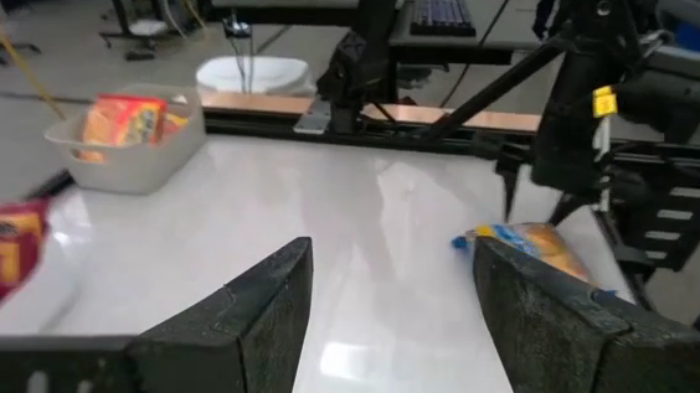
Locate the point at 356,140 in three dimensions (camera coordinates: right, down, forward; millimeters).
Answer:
(12, -91, 655)

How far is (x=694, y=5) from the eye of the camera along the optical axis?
2314mm

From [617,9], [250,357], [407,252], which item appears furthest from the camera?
[407,252]

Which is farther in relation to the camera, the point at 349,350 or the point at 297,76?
the point at 297,76

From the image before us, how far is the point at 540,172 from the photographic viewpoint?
1.251 ft

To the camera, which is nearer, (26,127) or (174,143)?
(174,143)

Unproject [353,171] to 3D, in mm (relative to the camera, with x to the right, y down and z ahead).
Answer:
(5, -37, 600)

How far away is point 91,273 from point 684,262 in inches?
34.24

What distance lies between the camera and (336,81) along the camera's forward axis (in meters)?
0.614

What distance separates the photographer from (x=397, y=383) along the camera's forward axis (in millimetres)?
334

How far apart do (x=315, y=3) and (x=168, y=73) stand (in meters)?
2.705

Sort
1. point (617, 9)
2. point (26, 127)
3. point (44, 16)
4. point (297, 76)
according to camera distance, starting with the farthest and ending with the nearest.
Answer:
point (44, 16) → point (26, 127) → point (297, 76) → point (617, 9)

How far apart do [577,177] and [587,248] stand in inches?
4.65

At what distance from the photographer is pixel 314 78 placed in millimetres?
1618

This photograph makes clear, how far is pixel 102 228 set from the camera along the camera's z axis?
0.505 meters

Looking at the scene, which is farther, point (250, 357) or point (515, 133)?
point (515, 133)

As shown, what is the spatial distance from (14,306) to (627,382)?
443mm

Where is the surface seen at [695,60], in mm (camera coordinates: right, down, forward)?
(295, -116, 330)

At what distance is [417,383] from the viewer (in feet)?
1.095

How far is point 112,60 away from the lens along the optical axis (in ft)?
11.538

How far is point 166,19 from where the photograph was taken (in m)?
4.063

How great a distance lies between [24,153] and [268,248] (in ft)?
8.531

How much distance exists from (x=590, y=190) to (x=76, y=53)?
448.1cm
